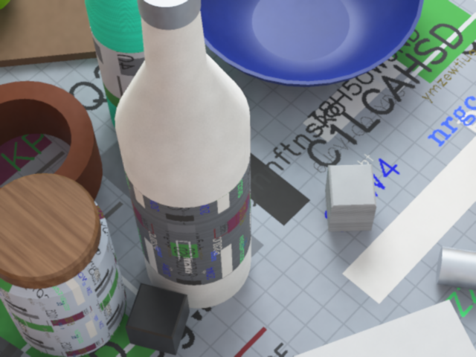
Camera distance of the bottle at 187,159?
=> 541 millimetres
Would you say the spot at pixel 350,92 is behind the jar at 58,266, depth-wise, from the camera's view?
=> yep
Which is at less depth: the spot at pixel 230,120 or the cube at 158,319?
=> the spot at pixel 230,120
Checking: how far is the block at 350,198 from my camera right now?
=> 706 millimetres
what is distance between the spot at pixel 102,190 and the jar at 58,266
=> 177 millimetres
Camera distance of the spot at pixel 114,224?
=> 743 millimetres
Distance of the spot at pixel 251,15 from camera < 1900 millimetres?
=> yep
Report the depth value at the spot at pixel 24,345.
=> 697 millimetres
